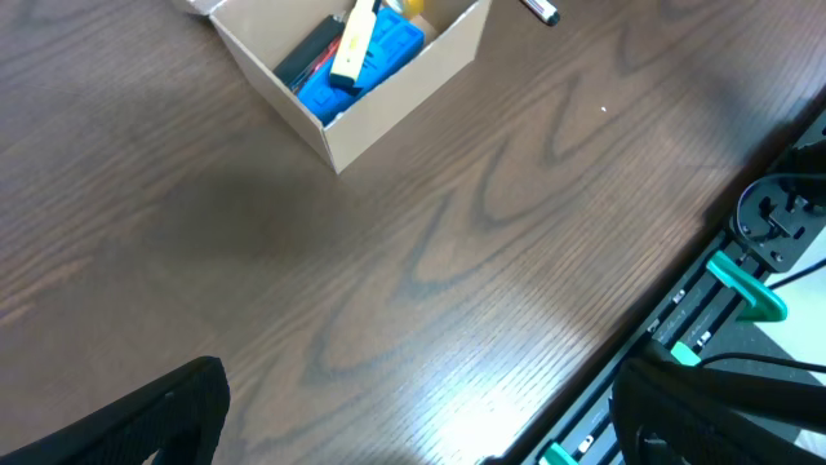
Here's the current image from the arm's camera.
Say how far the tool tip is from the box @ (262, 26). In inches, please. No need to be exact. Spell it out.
fifteen inches

